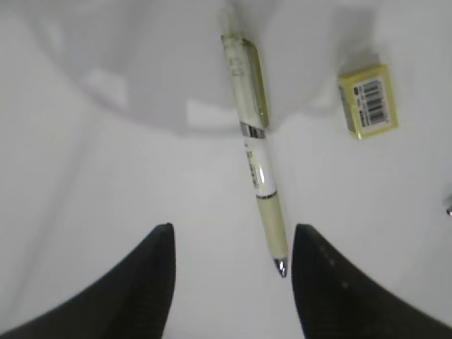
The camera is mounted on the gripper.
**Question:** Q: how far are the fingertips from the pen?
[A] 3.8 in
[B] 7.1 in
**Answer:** [A]

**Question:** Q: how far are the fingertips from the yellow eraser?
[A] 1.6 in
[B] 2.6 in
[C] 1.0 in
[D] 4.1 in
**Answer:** [D]

